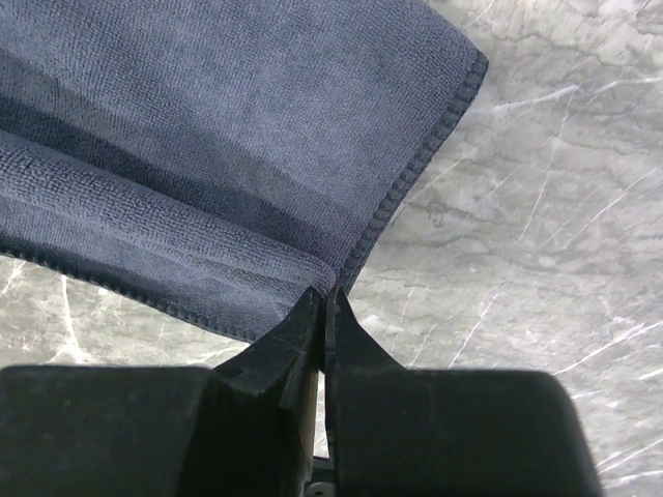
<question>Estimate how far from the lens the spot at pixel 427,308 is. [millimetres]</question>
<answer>roughly 209 millimetres</answer>
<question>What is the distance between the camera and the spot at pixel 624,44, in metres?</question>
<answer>roughly 0.14 metres</answer>
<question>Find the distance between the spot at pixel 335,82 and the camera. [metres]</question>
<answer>roughly 0.15 metres</answer>
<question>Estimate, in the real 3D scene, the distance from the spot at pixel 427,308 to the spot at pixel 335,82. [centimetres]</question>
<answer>roughly 12 centimetres</answer>
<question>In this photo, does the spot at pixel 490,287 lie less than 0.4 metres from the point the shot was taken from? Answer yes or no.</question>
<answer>yes</answer>
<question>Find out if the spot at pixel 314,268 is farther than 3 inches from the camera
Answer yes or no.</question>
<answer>yes</answer>
